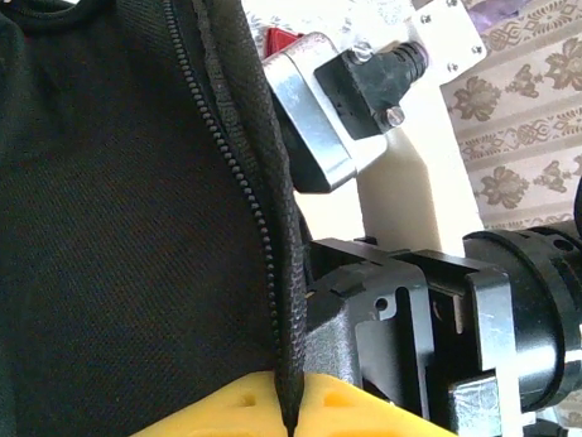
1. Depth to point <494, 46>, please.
70 centimetres.
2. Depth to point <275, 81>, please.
13 centimetres.
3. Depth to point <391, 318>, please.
12 centimetres.
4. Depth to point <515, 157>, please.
73 centimetres.
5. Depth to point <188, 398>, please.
11 centimetres.
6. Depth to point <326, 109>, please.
13 centimetres.
